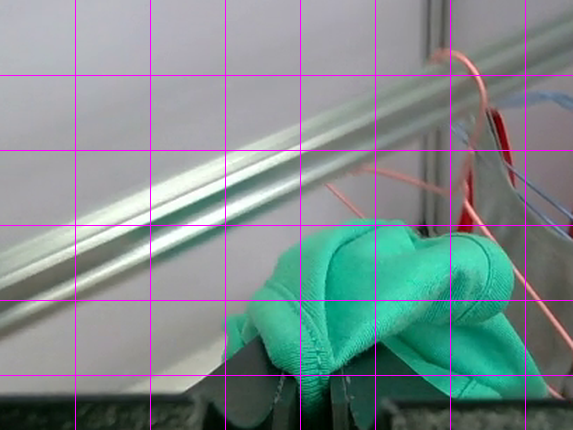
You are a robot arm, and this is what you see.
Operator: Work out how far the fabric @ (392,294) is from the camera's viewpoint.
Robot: approx. 4.2 inches
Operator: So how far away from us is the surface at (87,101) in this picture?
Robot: approx. 23.9 inches
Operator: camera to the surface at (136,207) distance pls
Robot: approx. 10.9 inches
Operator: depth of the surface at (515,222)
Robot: approx. 21.9 inches
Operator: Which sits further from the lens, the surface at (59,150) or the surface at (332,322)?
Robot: the surface at (59,150)
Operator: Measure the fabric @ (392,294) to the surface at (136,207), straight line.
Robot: approx. 7.6 inches
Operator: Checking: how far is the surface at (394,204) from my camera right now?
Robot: approx. 37.6 inches
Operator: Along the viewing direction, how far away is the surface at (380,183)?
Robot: approx. 35.9 inches
